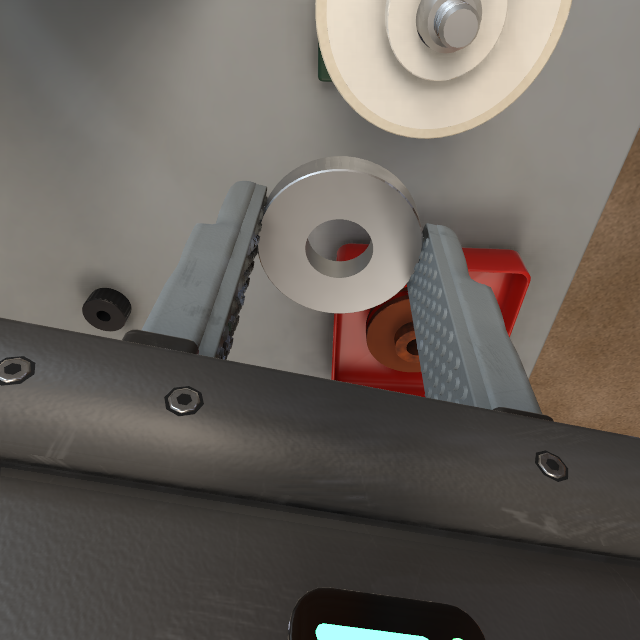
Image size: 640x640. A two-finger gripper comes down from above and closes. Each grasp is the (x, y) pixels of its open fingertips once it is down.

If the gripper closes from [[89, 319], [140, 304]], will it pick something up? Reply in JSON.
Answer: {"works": true}

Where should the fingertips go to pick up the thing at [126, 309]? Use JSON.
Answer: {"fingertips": [[77, 289], [140, 322]]}

